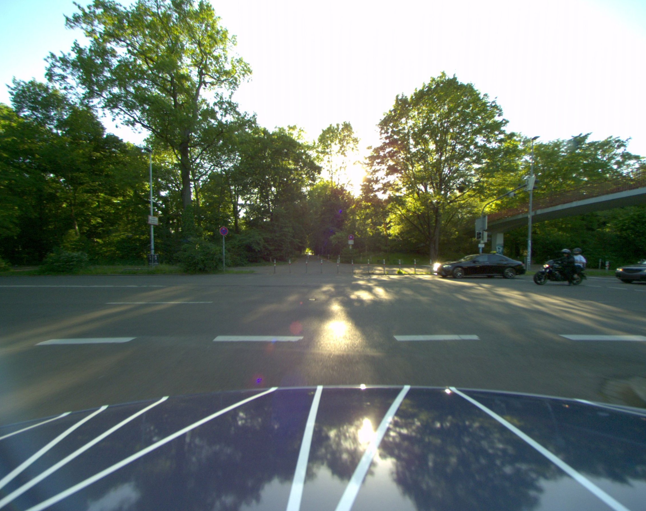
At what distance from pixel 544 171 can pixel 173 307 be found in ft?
144

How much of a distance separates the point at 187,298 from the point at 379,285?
24.1ft

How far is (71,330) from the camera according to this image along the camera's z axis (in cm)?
536

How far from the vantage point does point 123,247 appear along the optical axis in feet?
81.0

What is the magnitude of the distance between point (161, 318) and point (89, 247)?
26.7m

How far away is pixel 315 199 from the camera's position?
198 ft

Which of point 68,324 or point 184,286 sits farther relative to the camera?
point 184,286

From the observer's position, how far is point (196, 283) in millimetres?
12527

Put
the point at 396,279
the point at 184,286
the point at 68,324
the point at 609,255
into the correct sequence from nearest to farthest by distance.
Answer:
the point at 68,324
the point at 184,286
the point at 396,279
the point at 609,255

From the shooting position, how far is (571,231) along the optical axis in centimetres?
3336

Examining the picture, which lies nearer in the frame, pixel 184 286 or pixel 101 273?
pixel 184 286

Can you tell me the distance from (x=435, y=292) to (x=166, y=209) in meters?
27.7

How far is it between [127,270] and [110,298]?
35.3 ft

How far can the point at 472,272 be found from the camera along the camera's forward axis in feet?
48.2

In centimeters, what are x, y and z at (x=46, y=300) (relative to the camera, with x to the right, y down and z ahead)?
(-888, 144, 815)

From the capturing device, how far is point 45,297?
8669 mm

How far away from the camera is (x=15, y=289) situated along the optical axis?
9.84m

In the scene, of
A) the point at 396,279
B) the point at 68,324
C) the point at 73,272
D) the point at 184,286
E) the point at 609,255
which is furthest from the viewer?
the point at 609,255

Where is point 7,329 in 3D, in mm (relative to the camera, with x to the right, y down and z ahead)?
(-6684, 1569, 5368)

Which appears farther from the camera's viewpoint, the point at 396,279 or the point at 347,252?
the point at 347,252

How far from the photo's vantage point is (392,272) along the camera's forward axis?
59.2 feet

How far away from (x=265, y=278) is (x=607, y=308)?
13986 mm

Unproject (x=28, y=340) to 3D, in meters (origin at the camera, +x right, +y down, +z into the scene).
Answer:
(-5.53, 1.59, 4.76)
